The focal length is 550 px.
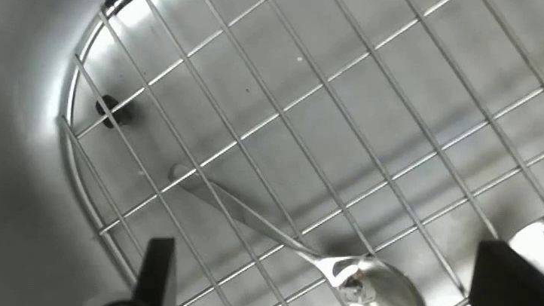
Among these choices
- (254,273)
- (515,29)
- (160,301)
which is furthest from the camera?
(254,273)

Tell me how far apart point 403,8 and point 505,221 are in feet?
0.391

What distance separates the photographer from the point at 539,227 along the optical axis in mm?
284

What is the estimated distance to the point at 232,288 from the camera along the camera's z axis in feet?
1.033

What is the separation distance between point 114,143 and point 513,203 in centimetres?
21.8

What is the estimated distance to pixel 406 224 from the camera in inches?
11.74

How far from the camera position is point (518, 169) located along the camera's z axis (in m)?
0.286

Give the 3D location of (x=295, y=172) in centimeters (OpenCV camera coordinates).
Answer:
(1.3, 1.1, 30.8)

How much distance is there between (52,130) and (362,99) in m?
0.178

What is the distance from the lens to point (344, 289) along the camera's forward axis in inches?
11.59

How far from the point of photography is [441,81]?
29.3 cm

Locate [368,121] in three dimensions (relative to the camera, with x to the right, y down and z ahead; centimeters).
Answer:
(5.0, -1.6, 30.1)

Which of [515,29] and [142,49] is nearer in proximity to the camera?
[515,29]

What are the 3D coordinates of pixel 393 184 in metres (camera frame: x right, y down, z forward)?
(0.062, 0.017, 0.293)

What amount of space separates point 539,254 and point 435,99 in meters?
0.092

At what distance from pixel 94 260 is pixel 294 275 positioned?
0.117 meters

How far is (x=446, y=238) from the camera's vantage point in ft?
0.960

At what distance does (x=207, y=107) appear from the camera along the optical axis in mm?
315

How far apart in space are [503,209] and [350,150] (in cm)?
8.1

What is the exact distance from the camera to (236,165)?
0.314 metres

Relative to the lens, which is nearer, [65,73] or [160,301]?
[160,301]

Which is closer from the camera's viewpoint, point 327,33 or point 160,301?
point 160,301

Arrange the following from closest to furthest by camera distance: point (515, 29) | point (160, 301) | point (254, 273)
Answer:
point (160, 301) → point (515, 29) → point (254, 273)
